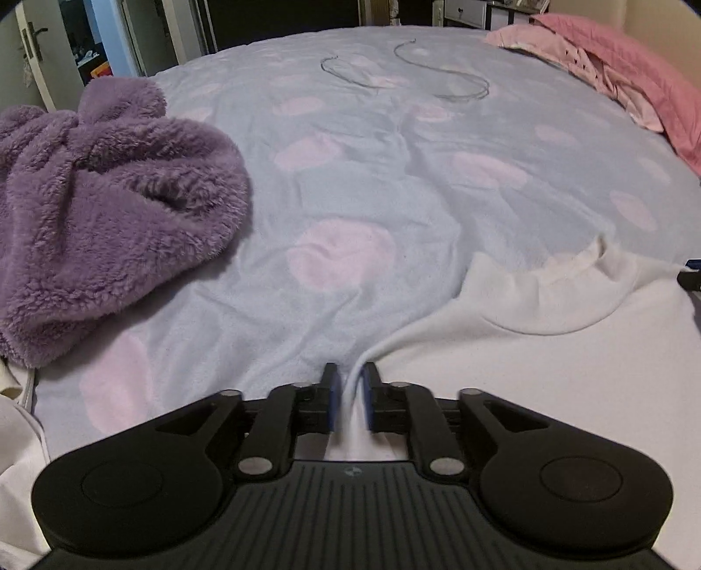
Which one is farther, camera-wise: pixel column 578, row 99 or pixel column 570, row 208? pixel column 578, row 99
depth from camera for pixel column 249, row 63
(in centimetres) approx. 62.1 cm
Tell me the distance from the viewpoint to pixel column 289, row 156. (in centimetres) approx. 30.7 cm
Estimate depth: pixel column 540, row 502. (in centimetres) approx. 4.3 cm
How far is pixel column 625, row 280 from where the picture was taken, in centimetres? approx. 18.1 cm
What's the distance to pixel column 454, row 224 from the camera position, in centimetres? approx. 23.3 cm
